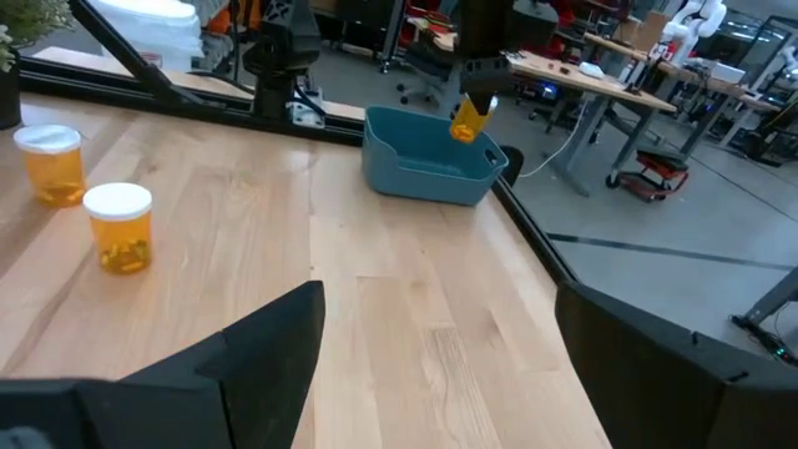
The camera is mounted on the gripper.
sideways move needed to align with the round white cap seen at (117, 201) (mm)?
left: 231 millimeters
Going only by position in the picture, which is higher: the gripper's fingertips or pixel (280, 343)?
the gripper's fingertips
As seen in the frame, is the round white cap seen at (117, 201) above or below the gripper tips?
above
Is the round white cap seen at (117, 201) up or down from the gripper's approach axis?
down
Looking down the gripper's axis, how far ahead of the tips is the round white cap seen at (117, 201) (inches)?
7.9 inches
